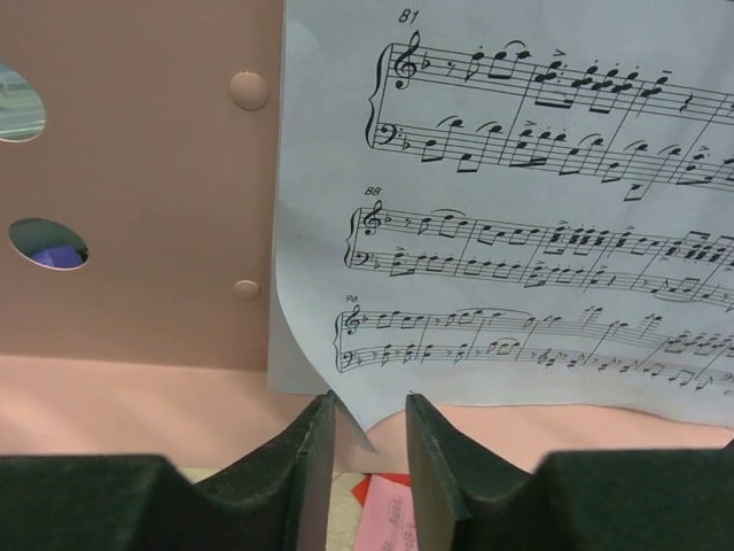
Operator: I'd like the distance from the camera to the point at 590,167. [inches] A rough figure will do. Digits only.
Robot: 5
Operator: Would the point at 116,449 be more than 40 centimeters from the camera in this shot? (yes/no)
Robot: No.
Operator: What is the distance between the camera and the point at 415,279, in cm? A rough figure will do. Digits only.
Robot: 14
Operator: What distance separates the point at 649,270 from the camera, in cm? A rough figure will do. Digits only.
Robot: 14
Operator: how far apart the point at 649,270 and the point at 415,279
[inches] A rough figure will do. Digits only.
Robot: 3
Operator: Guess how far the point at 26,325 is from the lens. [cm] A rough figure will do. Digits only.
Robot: 16
